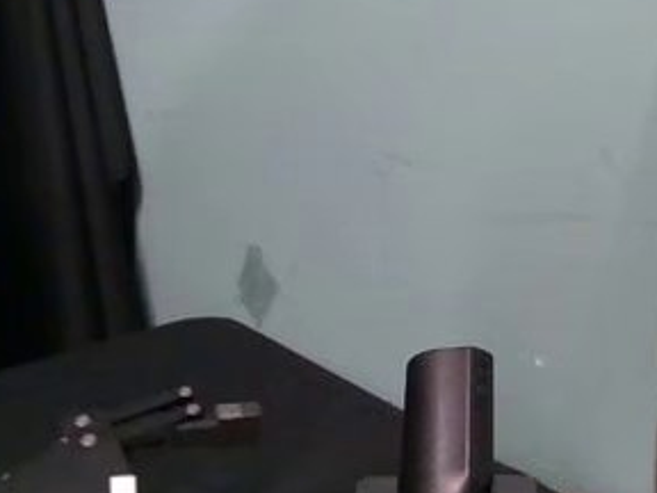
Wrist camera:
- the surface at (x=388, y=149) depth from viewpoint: 24.1 inches.
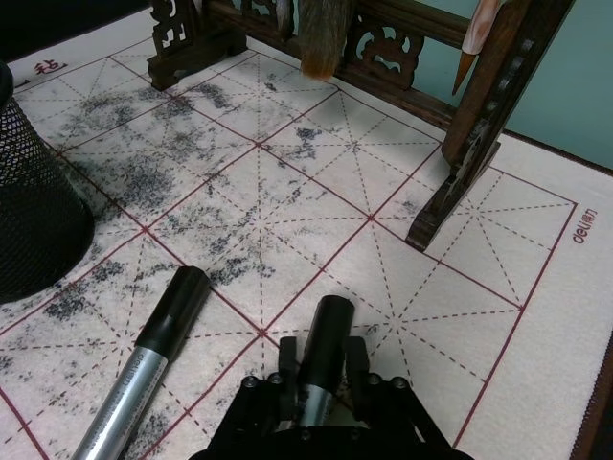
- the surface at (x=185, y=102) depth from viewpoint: 12.3 inches.
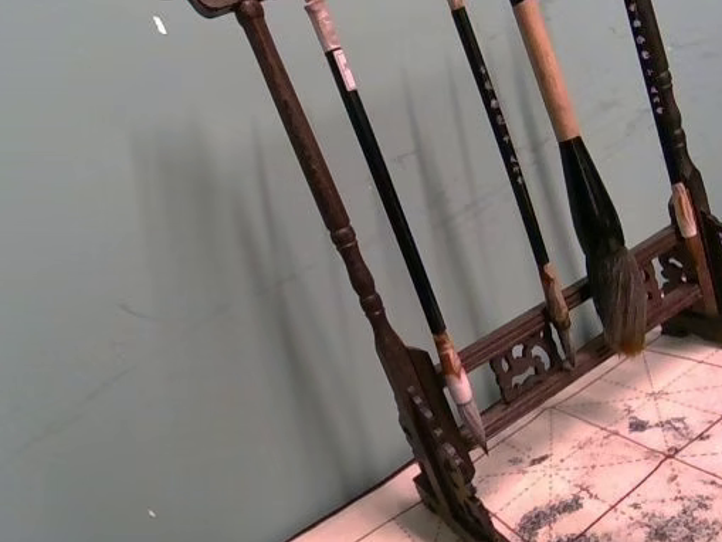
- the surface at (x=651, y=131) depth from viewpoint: 19.1 inches.
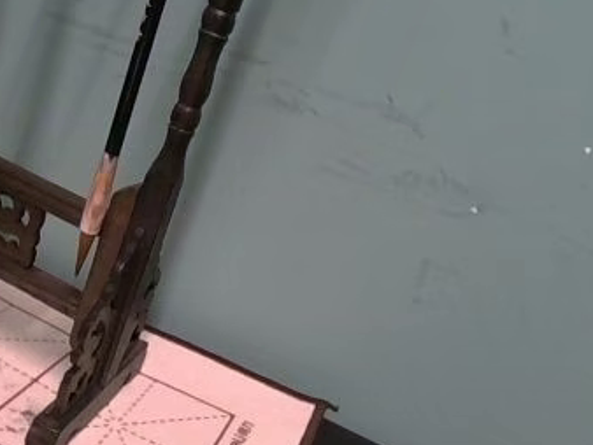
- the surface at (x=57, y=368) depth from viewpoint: 14.4 inches.
